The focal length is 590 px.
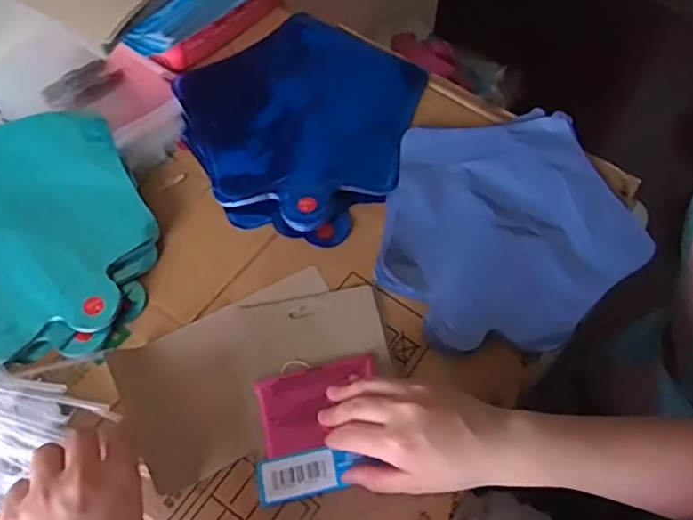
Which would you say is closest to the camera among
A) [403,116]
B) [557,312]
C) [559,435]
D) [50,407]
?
[559,435]

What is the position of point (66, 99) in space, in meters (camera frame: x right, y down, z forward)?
(-0.271, -0.156, 0.596)

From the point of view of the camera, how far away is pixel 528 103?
3.750 ft

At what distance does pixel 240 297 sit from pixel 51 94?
11.81 inches

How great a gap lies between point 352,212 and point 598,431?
28.0 cm

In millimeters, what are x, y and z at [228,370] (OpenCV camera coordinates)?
(-91, 86, 468)

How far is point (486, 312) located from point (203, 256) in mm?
247

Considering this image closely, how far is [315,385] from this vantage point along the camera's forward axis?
453mm

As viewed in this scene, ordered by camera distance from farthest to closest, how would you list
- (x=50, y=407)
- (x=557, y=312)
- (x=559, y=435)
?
(x=557, y=312)
(x=50, y=407)
(x=559, y=435)

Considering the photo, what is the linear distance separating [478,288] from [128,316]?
0.946 feet

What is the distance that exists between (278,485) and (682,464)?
27.4 centimetres

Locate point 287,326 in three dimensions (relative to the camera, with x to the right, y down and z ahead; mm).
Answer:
(-47, 54, 487)

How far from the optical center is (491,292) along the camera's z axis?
0.497 metres

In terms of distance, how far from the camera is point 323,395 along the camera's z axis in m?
0.450

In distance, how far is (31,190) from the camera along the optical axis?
1.790 ft

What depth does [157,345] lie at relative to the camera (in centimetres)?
47.3

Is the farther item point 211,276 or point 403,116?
point 403,116

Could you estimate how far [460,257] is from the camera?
0.511m

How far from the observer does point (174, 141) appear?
1.926 feet

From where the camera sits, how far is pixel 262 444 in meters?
0.442

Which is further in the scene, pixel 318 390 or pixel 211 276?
pixel 211 276

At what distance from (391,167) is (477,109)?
0.420 feet

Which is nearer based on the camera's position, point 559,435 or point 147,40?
point 559,435
